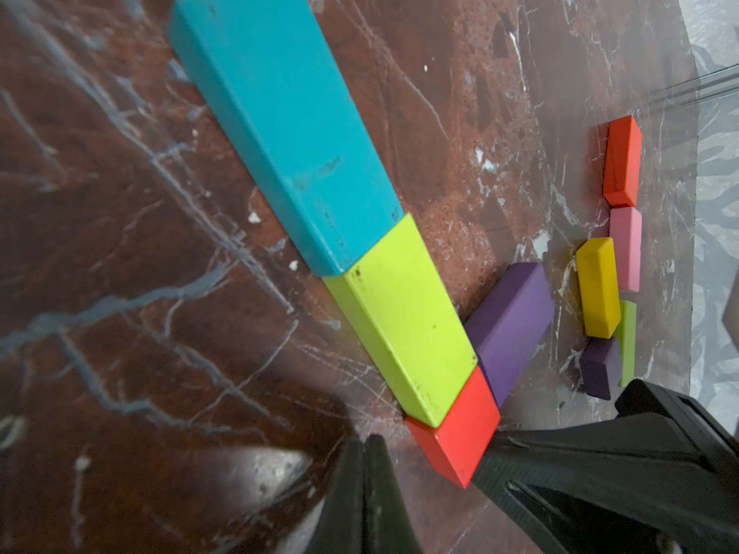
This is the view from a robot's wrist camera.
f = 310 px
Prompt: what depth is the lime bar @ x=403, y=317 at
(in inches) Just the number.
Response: 3.6

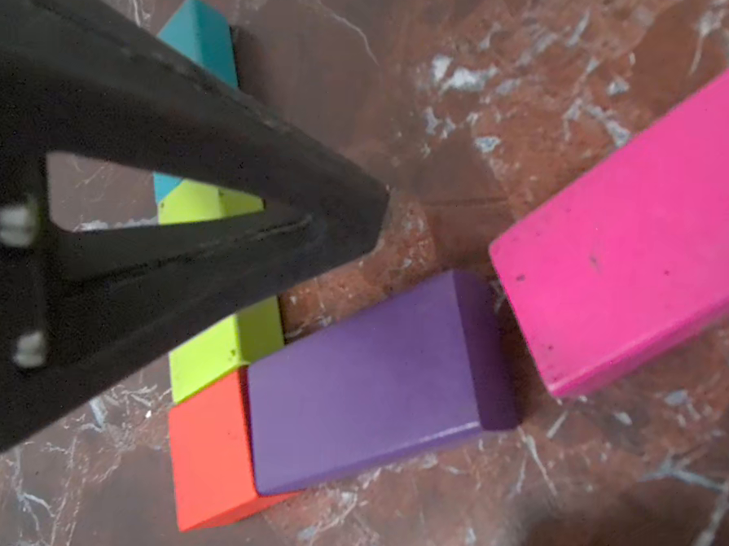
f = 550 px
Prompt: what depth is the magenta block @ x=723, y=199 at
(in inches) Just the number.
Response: 2.9

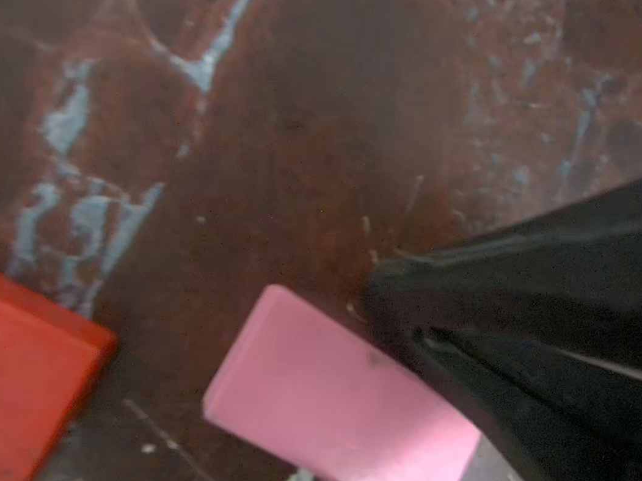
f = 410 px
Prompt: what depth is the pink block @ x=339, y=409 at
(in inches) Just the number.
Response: 3.4

